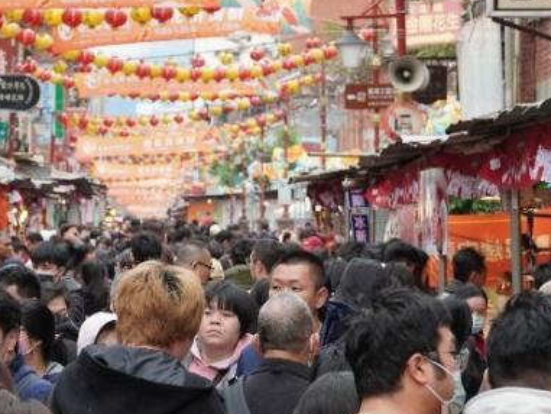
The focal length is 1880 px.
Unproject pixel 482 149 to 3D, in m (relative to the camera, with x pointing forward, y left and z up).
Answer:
(17.10, -1.86, 0.52)

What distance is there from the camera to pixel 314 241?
24795 mm

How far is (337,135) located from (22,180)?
37.5m

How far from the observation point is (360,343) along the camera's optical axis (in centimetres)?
517

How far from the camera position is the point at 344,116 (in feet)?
257

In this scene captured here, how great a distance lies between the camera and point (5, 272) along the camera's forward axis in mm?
10687

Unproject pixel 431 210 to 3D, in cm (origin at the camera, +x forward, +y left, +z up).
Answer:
(2163, -178, -4)

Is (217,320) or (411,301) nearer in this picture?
(411,301)

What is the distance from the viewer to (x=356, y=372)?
5.17m

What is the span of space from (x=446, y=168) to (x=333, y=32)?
36279 mm

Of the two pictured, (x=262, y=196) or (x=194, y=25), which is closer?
(x=194, y=25)

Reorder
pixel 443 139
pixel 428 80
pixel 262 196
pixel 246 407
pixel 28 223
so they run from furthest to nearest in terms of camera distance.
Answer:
pixel 262 196 → pixel 28 223 → pixel 428 80 → pixel 443 139 → pixel 246 407

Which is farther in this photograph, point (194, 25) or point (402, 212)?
point (194, 25)

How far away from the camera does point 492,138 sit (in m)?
16.3

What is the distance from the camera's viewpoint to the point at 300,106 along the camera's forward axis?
249 ft

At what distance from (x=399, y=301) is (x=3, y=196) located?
111ft

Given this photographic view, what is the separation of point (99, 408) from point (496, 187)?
1186 centimetres

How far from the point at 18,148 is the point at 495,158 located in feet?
180

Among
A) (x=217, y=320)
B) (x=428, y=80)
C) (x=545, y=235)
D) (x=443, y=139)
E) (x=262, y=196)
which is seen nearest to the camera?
(x=217, y=320)

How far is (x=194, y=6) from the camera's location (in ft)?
107

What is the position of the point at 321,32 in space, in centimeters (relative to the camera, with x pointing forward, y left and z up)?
(5504, -135, 509)

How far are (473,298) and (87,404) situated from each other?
217 inches

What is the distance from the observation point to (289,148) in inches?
2647
